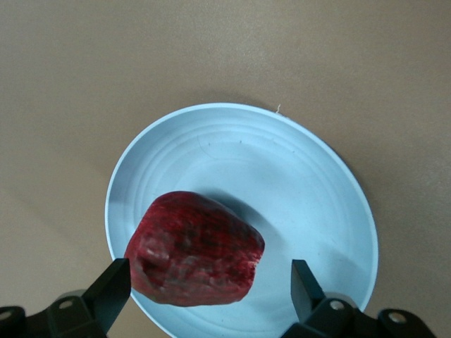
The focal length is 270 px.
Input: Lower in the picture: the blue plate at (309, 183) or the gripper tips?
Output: The gripper tips.
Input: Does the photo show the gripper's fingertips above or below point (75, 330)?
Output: Above.
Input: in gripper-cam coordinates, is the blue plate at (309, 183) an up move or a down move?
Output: Up.
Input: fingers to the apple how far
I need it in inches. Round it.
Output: ~1in.
